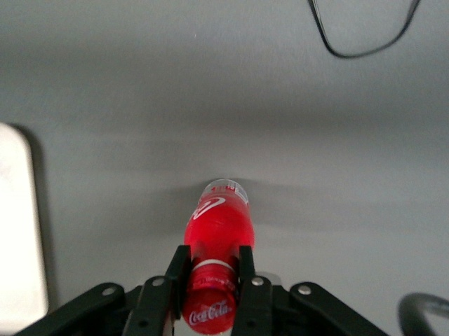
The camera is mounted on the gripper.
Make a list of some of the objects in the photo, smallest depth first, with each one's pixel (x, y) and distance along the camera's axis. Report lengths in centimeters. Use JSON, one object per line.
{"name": "white rectangular object", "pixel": [23, 292], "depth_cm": 34.1}
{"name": "thin black cable", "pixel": [412, 307], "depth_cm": 34.1}

